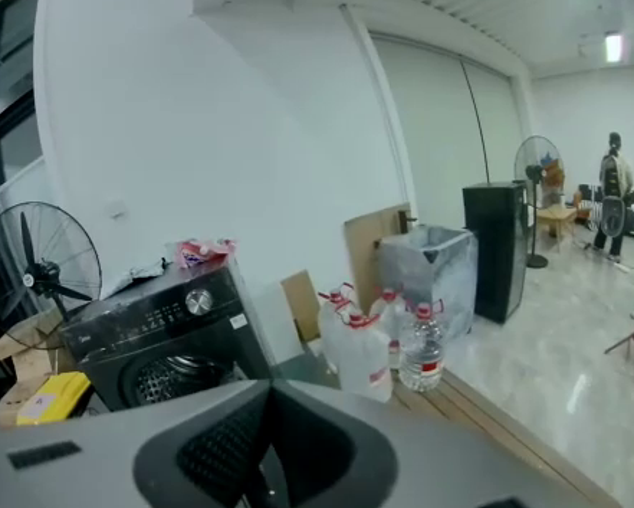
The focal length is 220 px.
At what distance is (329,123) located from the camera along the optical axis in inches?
55.68

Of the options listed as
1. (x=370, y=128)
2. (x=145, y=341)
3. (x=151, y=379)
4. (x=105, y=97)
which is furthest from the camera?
(x=370, y=128)

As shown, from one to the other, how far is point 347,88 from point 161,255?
1.730 metres

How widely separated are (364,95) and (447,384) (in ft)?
6.615

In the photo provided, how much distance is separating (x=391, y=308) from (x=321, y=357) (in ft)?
1.847

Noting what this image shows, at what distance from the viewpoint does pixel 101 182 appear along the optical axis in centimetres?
86.3

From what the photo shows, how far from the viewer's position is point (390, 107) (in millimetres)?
1578

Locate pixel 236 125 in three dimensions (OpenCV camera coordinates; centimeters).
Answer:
(-45.4, -79.3, 116.8)

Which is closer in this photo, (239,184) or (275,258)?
(239,184)

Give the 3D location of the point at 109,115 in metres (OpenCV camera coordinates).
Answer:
(-1.164, -0.880, 0.816)

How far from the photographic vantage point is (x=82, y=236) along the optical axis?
709 millimetres

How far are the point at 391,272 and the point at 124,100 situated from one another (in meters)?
2.094

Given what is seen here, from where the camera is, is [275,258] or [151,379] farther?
[275,258]

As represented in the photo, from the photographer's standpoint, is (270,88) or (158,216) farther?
(270,88)

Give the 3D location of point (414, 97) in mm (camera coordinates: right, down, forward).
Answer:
(1011, -1522, 1895)

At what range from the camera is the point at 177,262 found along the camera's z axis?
66.5 centimetres

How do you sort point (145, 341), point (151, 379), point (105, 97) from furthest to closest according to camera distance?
1. point (105, 97)
2. point (151, 379)
3. point (145, 341)

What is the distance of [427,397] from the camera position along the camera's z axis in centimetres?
103.9

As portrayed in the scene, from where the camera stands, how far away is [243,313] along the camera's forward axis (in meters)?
0.560

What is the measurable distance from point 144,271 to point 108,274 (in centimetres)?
70.0

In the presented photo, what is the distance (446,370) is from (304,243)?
1.229 meters

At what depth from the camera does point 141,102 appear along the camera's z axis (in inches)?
35.15

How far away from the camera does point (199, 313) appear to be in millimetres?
492
